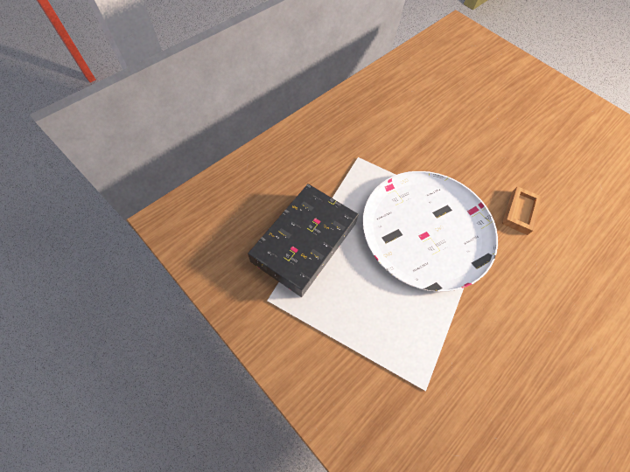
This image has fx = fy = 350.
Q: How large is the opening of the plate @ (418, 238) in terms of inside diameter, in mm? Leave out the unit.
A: 220
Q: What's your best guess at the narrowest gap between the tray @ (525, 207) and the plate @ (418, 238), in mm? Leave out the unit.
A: 28
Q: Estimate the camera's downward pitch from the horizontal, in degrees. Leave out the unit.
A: 64
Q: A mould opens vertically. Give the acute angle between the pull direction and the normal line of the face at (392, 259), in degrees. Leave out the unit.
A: 2
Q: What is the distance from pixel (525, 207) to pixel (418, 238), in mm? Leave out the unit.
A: 211
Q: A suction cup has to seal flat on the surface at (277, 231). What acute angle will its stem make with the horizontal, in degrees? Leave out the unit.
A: 90
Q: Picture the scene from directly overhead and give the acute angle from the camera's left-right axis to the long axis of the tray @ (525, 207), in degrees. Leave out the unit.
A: 62
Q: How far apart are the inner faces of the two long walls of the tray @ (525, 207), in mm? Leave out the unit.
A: 29
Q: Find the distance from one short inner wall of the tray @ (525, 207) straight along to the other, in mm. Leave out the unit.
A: 62
